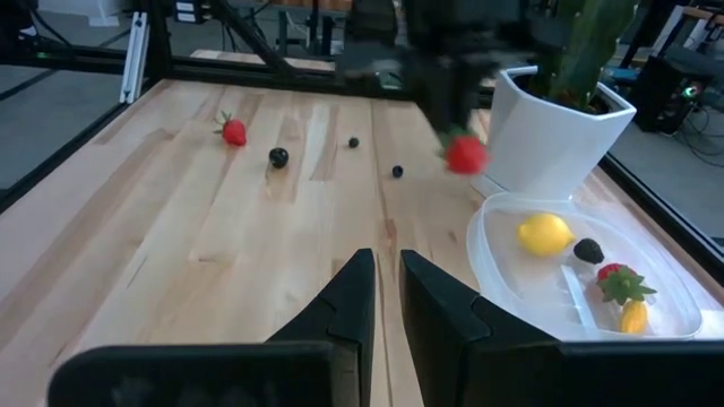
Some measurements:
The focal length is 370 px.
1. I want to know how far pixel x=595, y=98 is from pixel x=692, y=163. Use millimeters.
approximately 3076 mm
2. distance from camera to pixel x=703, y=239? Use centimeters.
approximately 41.8 cm
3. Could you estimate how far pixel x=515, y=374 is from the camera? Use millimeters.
approximately 47 mm
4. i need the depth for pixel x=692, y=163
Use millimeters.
approximately 2629 mm
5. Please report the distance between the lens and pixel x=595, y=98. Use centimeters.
approximately 41.3 cm
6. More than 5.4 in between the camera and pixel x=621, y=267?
yes
